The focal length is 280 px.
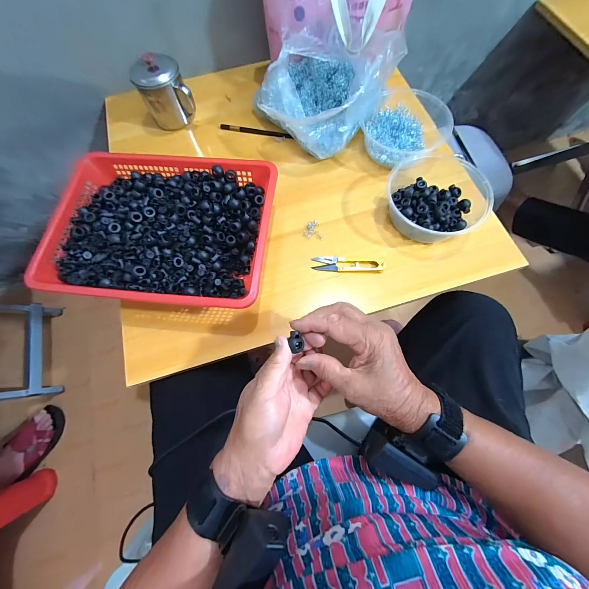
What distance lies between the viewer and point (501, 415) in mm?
345

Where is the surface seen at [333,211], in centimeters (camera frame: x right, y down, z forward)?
(6.4, -13.7, 45.3)

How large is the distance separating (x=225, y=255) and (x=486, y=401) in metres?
0.40

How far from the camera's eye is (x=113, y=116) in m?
0.55

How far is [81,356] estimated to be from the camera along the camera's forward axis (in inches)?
35.76

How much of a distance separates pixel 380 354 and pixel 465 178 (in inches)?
15.68

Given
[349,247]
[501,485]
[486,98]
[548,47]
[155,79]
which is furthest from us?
[486,98]

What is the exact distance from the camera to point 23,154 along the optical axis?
63.6 cm

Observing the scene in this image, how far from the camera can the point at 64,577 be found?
65.7 centimetres

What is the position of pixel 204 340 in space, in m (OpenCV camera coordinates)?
(-0.125, 0.064, 0.384)

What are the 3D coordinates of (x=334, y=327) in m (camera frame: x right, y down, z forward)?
(0.037, 0.031, 0.255)

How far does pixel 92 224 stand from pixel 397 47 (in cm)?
47.5

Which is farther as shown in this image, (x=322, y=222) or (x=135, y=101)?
(x=135, y=101)

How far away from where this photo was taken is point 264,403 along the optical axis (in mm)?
244

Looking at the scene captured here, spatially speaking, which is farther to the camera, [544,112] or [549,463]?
[544,112]

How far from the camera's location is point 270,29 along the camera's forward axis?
49.4 cm

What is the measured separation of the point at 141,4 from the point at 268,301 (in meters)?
0.60

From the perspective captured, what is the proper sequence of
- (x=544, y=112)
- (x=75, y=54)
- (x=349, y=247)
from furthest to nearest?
(x=544, y=112)
(x=75, y=54)
(x=349, y=247)

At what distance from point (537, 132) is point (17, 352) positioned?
2.05 m

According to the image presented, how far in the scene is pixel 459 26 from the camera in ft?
2.13

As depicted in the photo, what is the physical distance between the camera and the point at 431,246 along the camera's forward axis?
426 millimetres

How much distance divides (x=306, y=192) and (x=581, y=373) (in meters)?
0.52

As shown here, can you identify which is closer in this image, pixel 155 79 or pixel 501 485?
pixel 501 485
